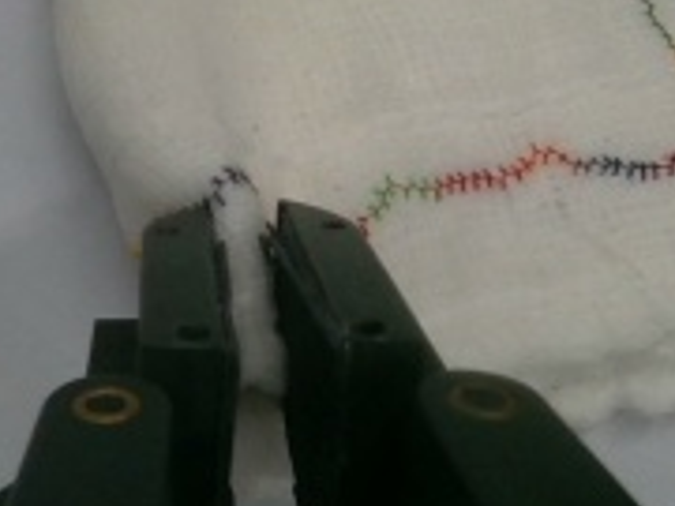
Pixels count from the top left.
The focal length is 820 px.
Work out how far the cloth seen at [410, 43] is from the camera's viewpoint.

0.12m or so.

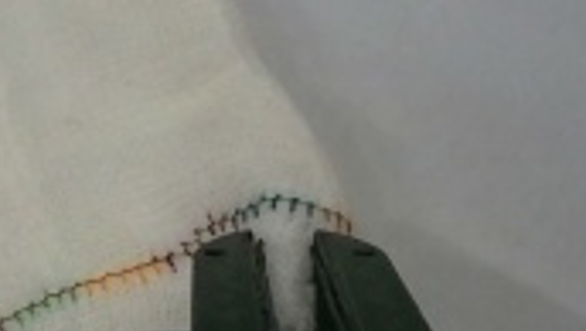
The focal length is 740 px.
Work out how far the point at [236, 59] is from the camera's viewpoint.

0.12m or so.

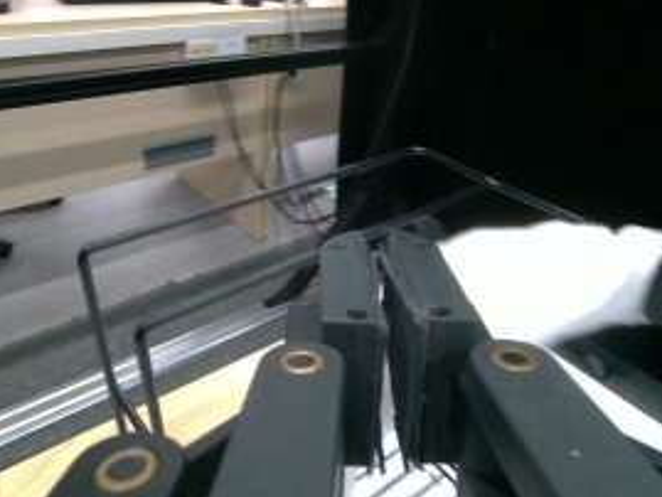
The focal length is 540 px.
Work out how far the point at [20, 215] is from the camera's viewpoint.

1.81m or so.

